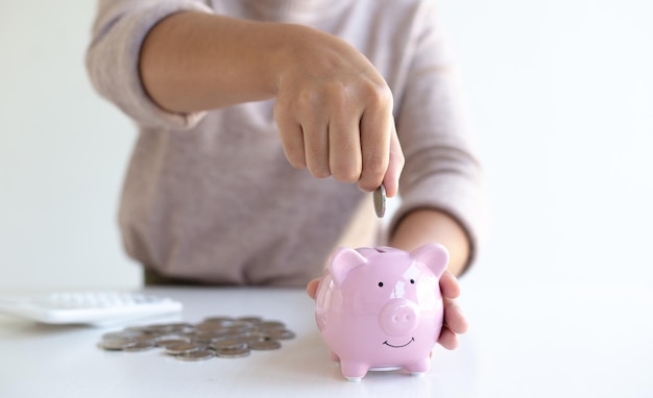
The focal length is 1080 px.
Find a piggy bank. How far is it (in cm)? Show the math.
Location: (381, 308)
Edge pixels: (340, 366), (429, 245)
Span in the image = √((429 − 340)² + (366 − 245)²) = 150 px
Real span ≈ 11.0 cm
Distance = focal length × real span / span in the image = 1080 × 11.0 / 150 = 79.2 cm
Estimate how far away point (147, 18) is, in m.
1.002
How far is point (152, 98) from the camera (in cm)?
103.1
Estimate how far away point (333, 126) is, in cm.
78.1
